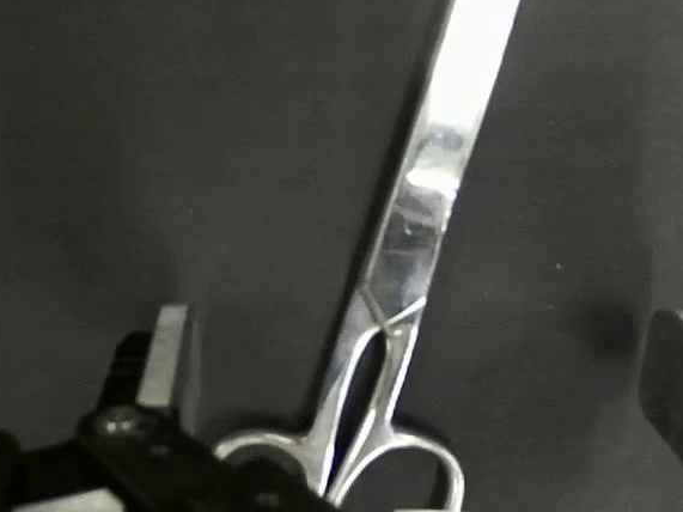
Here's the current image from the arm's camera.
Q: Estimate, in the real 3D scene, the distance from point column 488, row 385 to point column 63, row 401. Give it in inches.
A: About 3 inches, straight-line.
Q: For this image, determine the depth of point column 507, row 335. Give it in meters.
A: Roughly 0.17 meters from the viewpoint.
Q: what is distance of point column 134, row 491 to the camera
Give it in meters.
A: Somewhere near 0.10 meters.
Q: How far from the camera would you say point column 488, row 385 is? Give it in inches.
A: Somewhere near 7 inches.
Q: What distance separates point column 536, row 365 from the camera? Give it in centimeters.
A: Point column 536, row 365 sits about 17 centimeters away.
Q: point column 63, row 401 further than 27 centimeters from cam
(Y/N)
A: N.
